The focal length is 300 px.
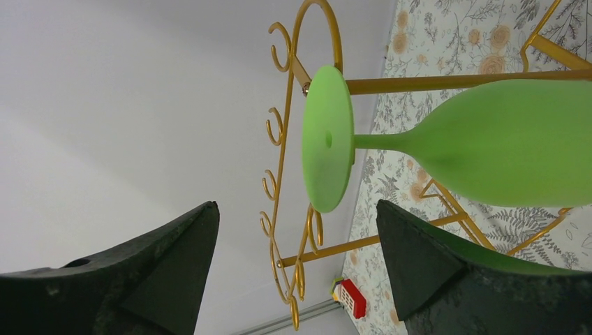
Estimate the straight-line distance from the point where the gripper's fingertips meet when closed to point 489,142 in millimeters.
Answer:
106

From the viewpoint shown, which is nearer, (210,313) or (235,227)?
(235,227)

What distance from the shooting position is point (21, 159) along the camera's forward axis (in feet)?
1.65

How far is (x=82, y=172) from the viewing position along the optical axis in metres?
0.55

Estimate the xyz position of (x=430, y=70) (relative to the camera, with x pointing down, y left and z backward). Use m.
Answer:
(-0.173, -0.228, -0.519)

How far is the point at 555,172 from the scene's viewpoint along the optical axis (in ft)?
0.51

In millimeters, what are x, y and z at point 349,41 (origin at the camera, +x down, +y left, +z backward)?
(-257, -100, -597)

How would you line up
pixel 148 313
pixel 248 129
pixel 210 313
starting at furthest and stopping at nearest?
pixel 210 313, pixel 248 129, pixel 148 313

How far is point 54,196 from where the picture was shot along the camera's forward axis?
1.814 feet

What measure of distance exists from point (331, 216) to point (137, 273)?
804 millimetres

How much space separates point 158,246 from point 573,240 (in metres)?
0.46

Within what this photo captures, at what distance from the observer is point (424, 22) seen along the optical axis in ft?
1.68

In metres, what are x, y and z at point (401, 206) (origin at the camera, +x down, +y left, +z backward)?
(0.077, -0.224, -0.655)

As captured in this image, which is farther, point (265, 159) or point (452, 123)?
point (265, 159)

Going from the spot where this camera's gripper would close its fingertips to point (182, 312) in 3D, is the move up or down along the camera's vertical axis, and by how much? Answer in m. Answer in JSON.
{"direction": "down", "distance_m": 0.031}

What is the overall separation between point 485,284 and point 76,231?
736mm

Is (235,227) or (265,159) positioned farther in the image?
(235,227)

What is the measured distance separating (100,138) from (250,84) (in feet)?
0.93

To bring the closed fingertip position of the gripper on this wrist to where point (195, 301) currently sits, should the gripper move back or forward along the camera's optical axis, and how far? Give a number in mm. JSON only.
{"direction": "back", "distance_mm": 33}

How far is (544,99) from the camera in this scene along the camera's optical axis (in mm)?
155

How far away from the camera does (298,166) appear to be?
2.350 feet

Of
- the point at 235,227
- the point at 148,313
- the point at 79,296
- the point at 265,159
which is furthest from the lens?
the point at 235,227

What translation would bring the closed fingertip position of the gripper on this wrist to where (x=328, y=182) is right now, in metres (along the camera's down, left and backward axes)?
(-0.013, -0.016, -0.002)

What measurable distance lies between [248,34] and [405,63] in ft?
0.97

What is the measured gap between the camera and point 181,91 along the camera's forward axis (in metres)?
0.53

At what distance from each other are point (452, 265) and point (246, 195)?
2.137 ft

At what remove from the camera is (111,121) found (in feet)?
1.71
